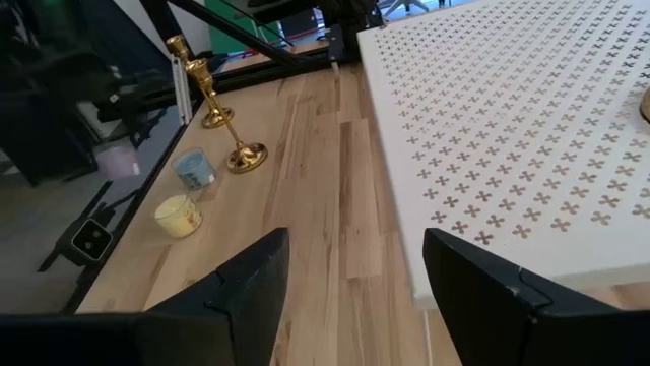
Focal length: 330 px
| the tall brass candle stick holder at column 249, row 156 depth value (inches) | 20.0 |
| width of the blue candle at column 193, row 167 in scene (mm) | 48 |
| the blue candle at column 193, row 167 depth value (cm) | 48.1 |
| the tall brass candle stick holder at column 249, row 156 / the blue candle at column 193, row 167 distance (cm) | 8.2 |
